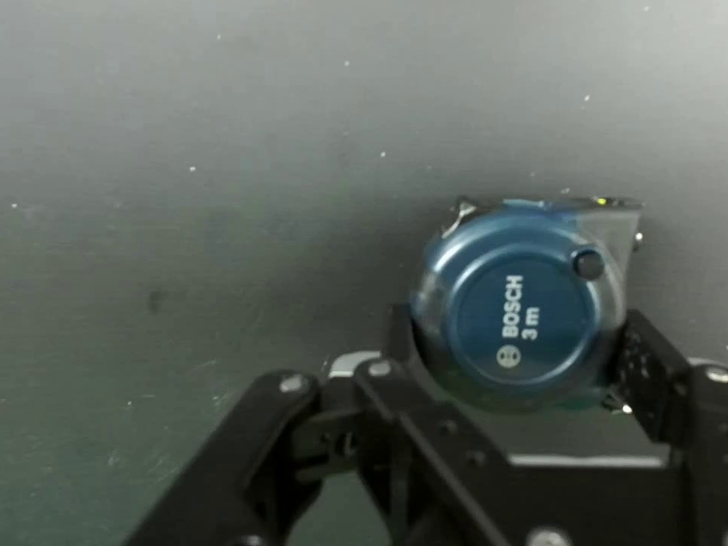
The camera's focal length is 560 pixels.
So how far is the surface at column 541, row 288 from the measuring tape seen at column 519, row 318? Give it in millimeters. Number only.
10
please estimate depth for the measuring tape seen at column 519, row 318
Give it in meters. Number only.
0.147
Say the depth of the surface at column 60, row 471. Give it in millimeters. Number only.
245
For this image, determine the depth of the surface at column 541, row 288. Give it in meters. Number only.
0.144
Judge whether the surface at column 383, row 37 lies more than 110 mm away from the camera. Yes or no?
Yes.
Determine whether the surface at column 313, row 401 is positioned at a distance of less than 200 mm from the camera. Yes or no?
Yes.
